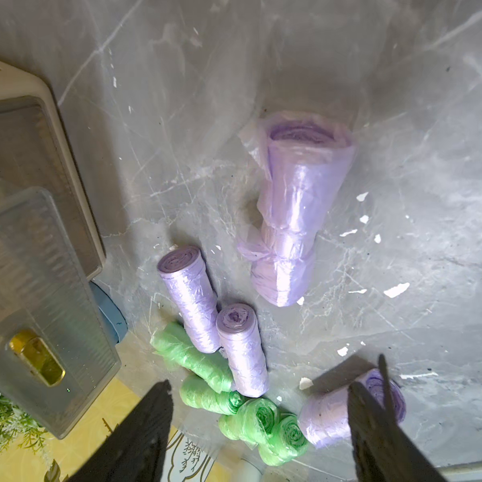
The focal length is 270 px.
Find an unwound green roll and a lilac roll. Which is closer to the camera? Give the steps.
Unwound green roll: pixel (200, 397), depth ≈ 36.5 cm
Lilac roll: pixel (181, 266), depth ≈ 22.2 cm
Compare the depths: 22.2 < 36.5
Answer: lilac roll
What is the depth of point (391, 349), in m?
0.196
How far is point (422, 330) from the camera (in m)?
0.175
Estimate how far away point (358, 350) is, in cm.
21.2
